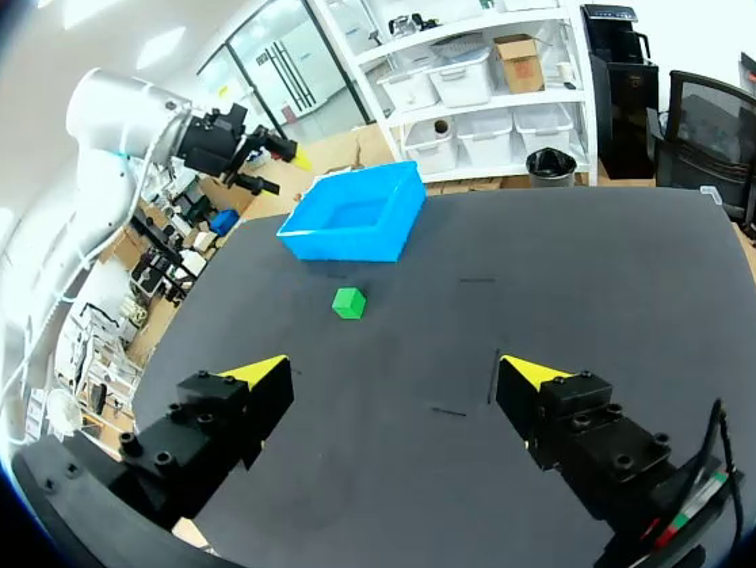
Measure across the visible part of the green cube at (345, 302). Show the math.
Physical span ≈ 4.5 cm
Opposite edges: (332, 302), (366, 302)
Span in the image = 366 - 332 = 34 px
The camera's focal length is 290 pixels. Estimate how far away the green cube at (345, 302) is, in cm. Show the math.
Depth = focal length * physical span / span in the image = 290 * 4.5 / 34 = 38.4 cm
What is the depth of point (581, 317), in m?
0.253
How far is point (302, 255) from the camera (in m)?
0.499
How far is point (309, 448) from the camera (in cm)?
26.3
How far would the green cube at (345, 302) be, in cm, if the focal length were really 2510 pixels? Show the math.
Depth = focal length * physical span / span in the image = 2510 * 4.5 / 34 = 332.2 cm
